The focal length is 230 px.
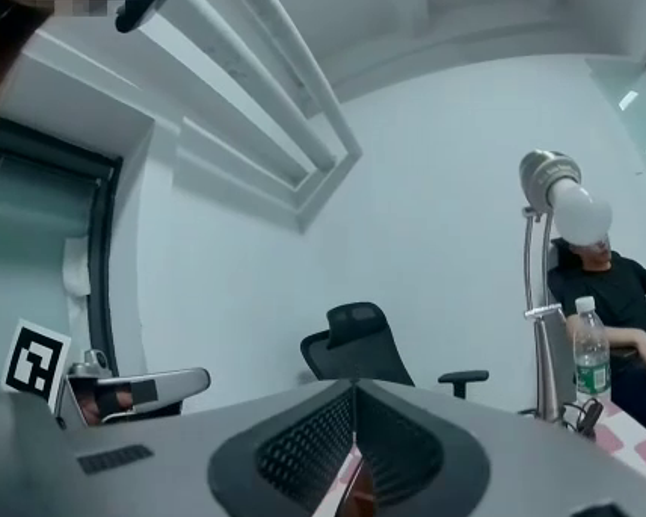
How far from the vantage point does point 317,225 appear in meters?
1.490

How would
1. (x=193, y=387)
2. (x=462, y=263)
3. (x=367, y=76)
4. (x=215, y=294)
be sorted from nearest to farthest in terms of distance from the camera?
(x=193, y=387) → (x=215, y=294) → (x=462, y=263) → (x=367, y=76)

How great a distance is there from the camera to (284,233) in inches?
53.90

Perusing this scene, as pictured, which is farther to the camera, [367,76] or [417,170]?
[367,76]

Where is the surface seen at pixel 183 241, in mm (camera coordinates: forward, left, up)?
(773, 501, 65)

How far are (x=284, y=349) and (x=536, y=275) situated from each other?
4.423 feet

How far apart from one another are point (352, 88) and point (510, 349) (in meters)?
2.088

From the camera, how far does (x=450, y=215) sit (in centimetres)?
112.2

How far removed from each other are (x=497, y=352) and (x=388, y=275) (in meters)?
0.725

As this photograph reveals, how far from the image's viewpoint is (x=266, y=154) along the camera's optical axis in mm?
1319

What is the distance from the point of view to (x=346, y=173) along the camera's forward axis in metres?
1.455

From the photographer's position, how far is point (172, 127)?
2.405 feet

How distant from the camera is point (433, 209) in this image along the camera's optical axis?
3.834ft

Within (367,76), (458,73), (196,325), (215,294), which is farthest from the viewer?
(367,76)

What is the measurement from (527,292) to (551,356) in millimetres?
99

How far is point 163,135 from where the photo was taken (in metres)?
0.693

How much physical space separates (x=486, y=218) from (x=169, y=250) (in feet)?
4.612

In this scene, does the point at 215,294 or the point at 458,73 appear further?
the point at 458,73

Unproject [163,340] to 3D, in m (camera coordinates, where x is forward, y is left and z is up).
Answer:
(0.550, 0.440, -0.216)

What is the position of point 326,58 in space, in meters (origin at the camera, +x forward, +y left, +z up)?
(1.864, 0.023, 1.966)

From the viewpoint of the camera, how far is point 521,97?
98.7cm

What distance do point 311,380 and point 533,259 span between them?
4.484 ft

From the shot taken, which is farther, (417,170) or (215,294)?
(417,170)
